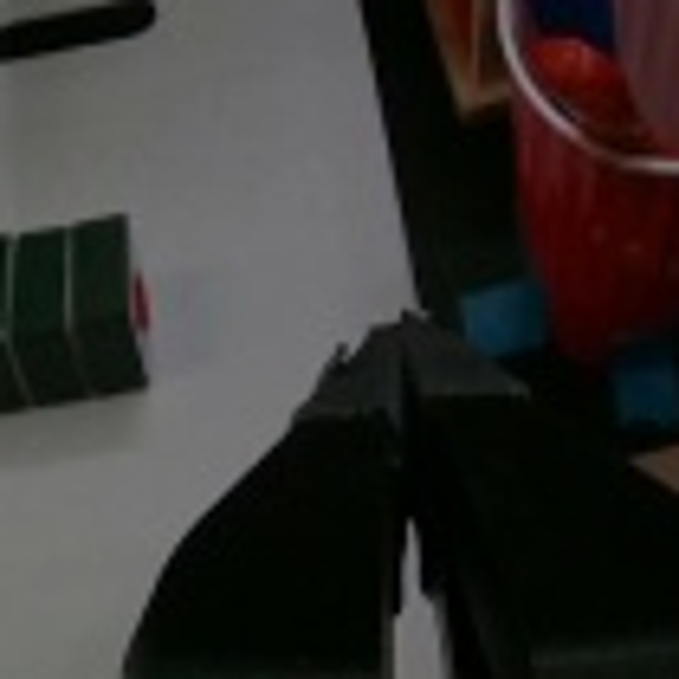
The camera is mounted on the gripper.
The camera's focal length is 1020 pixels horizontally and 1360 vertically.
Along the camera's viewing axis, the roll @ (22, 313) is 35.3 cm out.
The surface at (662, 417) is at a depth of 36.4 cm.
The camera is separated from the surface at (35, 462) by 36.8 cm.
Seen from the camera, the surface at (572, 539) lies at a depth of 8.6 cm.
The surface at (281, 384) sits 37.6 cm from the camera.
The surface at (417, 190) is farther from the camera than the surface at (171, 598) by 33.6 cm.
